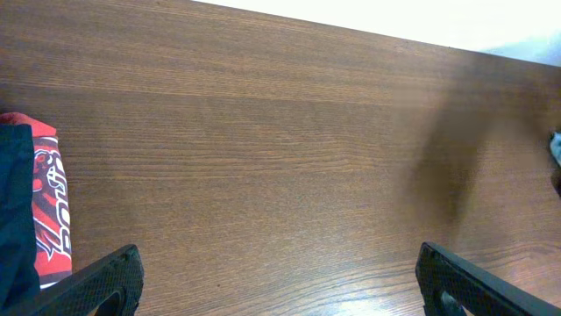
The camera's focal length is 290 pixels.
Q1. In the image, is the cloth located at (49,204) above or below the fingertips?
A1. above

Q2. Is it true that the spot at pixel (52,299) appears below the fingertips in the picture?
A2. yes

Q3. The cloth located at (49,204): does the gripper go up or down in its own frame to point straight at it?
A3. down

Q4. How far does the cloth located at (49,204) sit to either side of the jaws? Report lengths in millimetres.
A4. left 193 mm

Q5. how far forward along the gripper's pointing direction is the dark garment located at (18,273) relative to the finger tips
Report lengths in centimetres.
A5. about 6.4 cm

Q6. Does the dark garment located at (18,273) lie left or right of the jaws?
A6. left

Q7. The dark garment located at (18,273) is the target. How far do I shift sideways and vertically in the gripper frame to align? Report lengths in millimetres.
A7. left 174 mm; down 79 mm

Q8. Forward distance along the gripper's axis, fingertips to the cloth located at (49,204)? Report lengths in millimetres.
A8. about 123 mm

